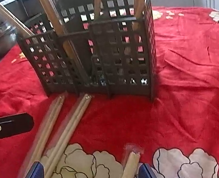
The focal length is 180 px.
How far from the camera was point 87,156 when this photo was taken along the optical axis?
17.6 centimetres

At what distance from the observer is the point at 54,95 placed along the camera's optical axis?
282 millimetres

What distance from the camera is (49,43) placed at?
0.735 ft

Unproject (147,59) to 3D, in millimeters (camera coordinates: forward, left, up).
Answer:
(200, -43, 33)

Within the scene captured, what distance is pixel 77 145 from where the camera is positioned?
7.45 inches

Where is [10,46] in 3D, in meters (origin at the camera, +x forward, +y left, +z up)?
(1.072, 0.639, 0.308)

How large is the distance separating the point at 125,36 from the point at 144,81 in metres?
0.059

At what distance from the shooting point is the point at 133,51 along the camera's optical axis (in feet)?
0.654

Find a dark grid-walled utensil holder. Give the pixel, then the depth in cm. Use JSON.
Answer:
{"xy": [93, 55], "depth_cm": 21.9}

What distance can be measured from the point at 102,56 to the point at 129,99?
65 mm

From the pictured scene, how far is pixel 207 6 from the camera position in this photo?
1.061m

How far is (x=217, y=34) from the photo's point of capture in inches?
13.56

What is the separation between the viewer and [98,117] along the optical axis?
0.219m

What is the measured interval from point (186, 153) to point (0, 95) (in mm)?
335

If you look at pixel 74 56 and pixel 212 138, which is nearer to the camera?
pixel 212 138

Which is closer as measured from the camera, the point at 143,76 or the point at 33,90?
the point at 143,76

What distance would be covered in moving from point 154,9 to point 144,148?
47.2 cm

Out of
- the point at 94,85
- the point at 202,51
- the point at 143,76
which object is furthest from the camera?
the point at 202,51
